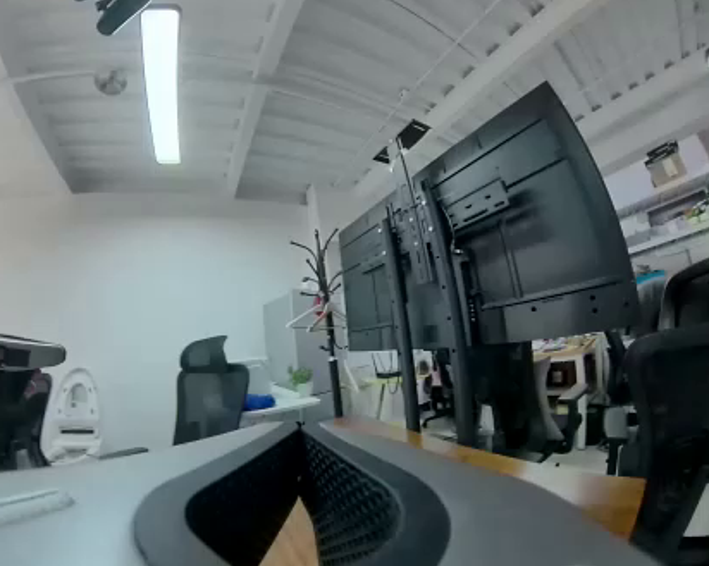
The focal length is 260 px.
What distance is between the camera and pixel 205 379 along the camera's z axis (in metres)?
1.04

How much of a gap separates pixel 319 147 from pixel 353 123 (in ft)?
1.34

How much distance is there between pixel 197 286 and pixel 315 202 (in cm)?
157.1

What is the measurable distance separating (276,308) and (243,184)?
1512mm

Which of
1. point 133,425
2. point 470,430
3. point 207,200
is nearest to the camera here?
point 470,430

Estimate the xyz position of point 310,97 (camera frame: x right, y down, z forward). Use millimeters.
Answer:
(-291, -1461, 1803)

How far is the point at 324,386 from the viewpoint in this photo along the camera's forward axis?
6.150 ft

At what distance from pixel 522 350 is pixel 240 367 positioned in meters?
1.16

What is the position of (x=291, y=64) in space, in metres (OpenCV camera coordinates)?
(-0.371, -1.537, 1.502)

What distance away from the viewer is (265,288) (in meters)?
2.42

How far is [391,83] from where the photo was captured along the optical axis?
6.136ft

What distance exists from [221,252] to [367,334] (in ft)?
5.96

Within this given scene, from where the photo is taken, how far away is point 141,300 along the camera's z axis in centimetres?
176.2

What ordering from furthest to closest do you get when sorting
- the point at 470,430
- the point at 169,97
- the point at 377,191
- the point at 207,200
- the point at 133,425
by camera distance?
the point at 377,191 → the point at 207,200 → the point at 133,425 → the point at 169,97 → the point at 470,430

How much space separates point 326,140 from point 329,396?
7.538ft

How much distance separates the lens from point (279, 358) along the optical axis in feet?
6.51

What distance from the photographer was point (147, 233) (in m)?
1.93

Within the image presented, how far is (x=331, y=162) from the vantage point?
269.7 cm

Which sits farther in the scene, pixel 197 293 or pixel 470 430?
pixel 197 293

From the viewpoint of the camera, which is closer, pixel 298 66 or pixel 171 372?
pixel 298 66

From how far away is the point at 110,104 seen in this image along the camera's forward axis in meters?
1.19

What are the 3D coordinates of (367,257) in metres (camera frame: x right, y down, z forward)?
(0.055, -0.108, 1.097)

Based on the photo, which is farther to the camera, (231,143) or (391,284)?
(231,143)
